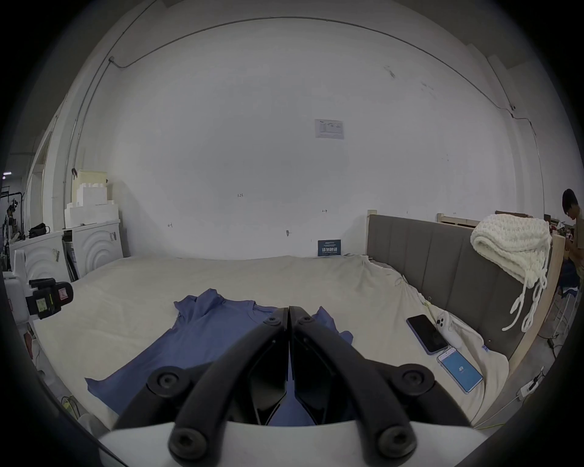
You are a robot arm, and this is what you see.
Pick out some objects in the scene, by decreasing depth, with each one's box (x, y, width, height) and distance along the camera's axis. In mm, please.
dark blue sign: [318, 240, 23, 16]; 1279 mm
white paper notice: [315, 119, 29, 20]; 1141 mm
blue shirt: [85, 289, 251, 137]; 460 mm

